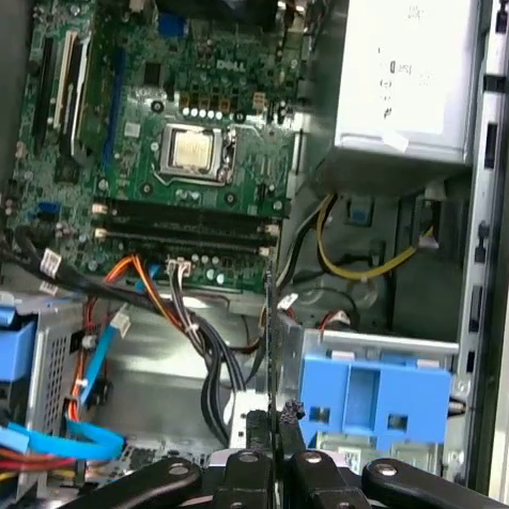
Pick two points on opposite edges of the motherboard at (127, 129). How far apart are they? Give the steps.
Physical size ~ 25.0 cm
Edge pixels: (21, 116), (297, 150)
Size in pixels = sqrt((297 - 21)**2 + (150 - 116)**2) = 278 px
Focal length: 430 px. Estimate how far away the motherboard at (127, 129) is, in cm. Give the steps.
Depth = focal length * physical size / size in pixels = 430 * 25.0 / 278 = 38.7 cm
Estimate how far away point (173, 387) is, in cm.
39.3
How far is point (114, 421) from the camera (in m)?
0.390
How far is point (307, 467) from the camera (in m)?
0.110
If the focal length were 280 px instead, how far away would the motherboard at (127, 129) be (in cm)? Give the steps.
Depth = focal length * physical size / size in pixels = 280 * 25.0 / 278 = 25.2 cm
